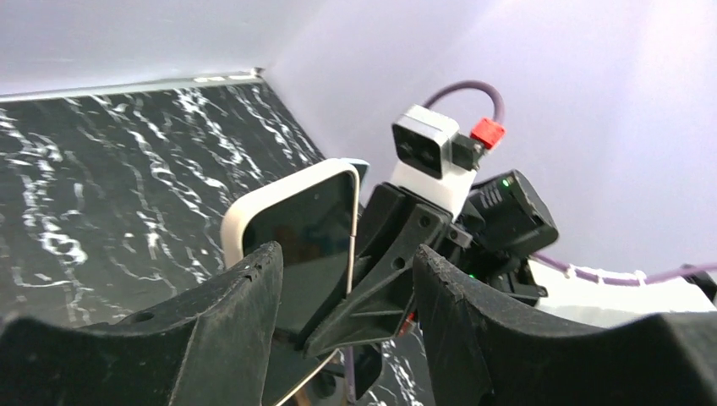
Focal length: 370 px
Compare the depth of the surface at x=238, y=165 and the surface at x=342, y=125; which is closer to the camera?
The surface at x=238, y=165
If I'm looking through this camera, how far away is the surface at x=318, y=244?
184mm
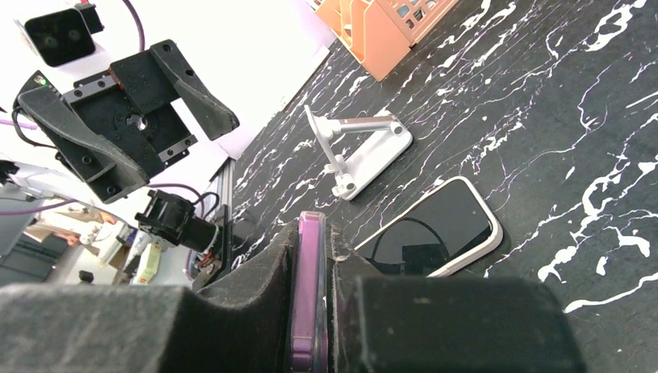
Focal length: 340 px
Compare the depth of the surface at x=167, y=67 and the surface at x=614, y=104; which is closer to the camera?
The surface at x=614, y=104
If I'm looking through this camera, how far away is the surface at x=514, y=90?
307mm
